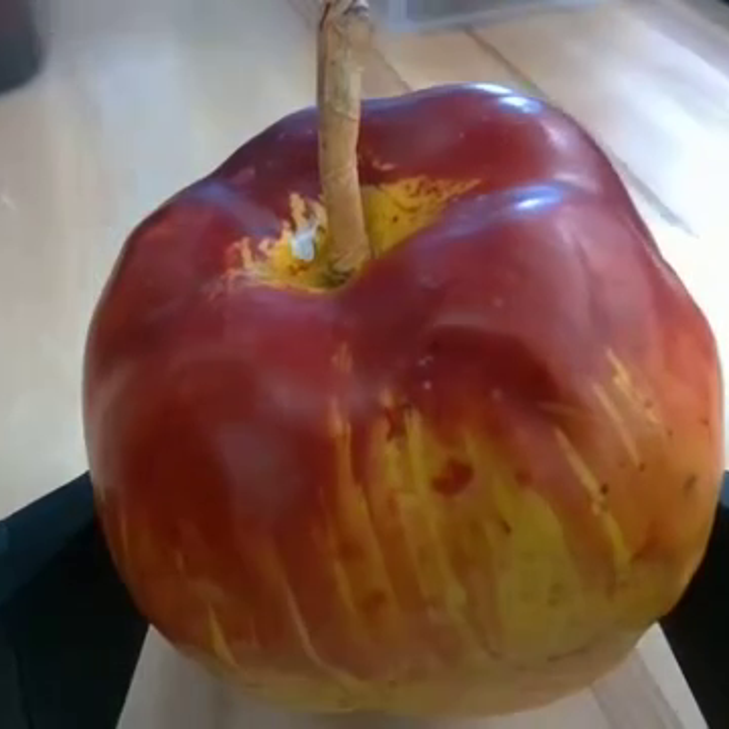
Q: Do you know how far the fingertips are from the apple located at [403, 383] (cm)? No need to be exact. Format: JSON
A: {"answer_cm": 5}
